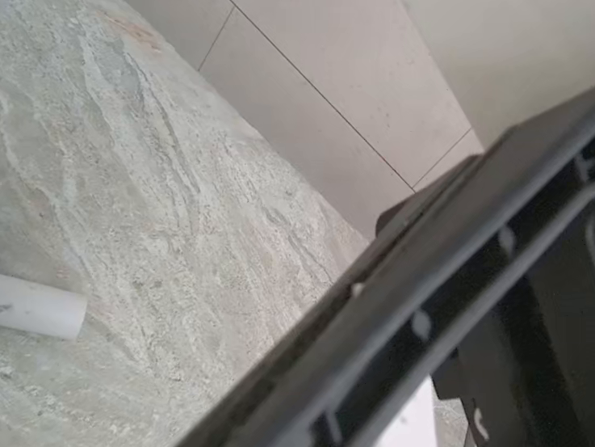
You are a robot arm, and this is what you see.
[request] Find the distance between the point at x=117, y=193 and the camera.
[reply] It's roughly 0.403 metres from the lens.
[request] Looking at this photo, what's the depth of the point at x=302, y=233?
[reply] 0.484 metres.
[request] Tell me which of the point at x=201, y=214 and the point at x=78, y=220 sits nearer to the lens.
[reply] The point at x=78, y=220, by the look of it.
